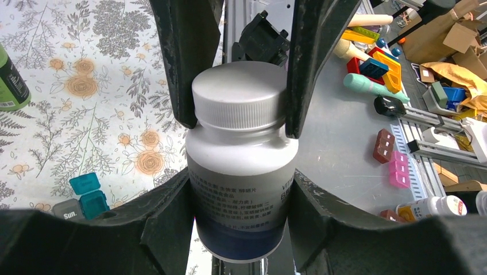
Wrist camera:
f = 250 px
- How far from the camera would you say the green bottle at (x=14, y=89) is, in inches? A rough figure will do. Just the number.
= 13
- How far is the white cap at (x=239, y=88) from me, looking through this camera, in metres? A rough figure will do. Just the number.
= 0.09
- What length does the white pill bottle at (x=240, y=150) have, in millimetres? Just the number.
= 94
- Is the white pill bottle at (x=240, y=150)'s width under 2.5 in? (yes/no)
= Yes.
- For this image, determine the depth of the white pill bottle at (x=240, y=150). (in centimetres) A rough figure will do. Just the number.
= 9
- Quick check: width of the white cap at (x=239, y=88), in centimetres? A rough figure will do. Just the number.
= 3
